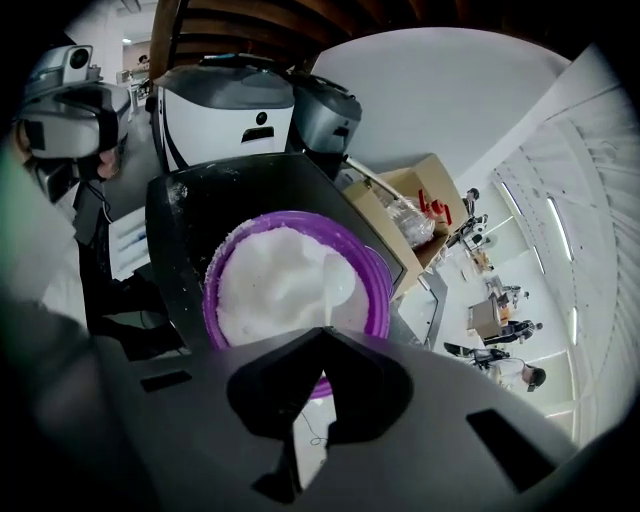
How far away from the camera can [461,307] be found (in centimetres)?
254.8

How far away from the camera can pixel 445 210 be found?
1.846 ft

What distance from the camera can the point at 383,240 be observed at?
46.9cm

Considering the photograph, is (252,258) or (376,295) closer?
(252,258)

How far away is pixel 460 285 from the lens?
2.933 meters

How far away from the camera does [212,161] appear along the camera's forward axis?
33.0 cm

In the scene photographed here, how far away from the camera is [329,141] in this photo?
0.915 m

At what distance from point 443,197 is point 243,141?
1221 mm

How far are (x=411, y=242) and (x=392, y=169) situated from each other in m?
0.826

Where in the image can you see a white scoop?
(337, 277)

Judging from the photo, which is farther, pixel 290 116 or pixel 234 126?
pixel 290 116

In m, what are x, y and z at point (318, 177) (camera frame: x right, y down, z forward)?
(-0.018, -0.262, 0.487)

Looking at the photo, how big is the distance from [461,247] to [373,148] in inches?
203.24

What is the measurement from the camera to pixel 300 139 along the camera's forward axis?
87.0cm

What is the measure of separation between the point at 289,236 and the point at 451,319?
3.433m

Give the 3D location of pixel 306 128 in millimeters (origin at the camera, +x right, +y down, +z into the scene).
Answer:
(-112, -806, 809)

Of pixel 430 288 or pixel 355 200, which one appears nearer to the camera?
pixel 355 200

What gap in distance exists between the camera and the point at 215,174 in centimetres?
31.7
